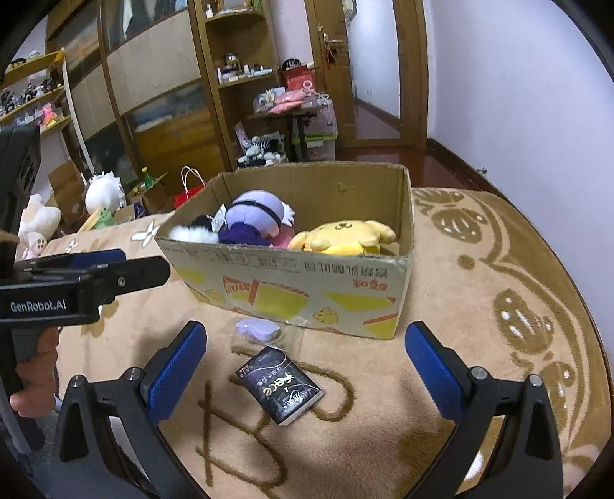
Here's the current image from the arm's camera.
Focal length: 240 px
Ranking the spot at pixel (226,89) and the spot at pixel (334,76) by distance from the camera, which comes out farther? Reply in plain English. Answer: For the spot at pixel (226,89) versus the spot at pixel (334,76), the deeper object is the spot at pixel (334,76).
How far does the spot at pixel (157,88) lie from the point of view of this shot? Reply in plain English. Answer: Along the camera's viewing axis, the spot at pixel (157,88) is 90.7 centimetres out.
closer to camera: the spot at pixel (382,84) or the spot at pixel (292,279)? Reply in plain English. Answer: When the spot at pixel (382,84) and the spot at pixel (292,279) are compared by distance to the camera, the closer is the spot at pixel (292,279).
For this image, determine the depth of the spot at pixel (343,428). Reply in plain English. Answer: The camera is separated from the spot at pixel (343,428) by 15.6 centimetres.
